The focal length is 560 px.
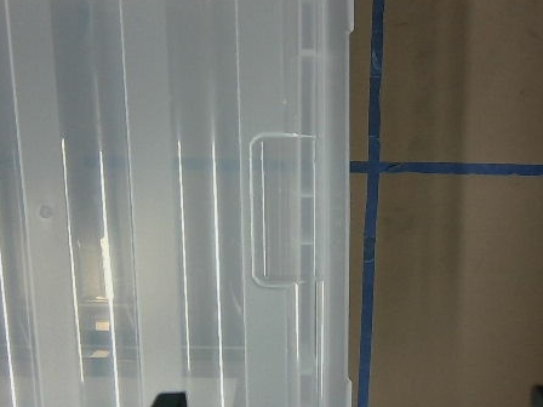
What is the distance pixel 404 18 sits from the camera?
45.5 centimetres

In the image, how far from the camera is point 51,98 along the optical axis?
0.41 m

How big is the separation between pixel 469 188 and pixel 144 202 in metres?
0.27

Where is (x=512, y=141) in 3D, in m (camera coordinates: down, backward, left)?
(-0.053, -0.467, -0.205)

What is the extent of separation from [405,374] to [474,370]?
0.06m

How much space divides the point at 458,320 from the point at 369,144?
0.18 metres

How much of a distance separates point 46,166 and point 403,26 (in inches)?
11.67

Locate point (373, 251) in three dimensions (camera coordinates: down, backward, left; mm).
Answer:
(42, -493, -91)

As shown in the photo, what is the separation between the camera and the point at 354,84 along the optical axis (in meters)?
0.47

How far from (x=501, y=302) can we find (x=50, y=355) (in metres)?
0.38

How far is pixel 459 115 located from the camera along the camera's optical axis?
0.47 metres

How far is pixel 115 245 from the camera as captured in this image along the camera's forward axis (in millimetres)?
420

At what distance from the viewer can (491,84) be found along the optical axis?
0.46 metres

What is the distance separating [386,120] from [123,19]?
0.22 metres

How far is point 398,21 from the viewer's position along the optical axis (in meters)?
0.46

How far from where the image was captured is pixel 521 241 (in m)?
0.48

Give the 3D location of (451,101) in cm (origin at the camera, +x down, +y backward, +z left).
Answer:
(-8.6, -46.4, -15.2)

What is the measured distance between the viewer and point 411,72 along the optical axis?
46.2 centimetres
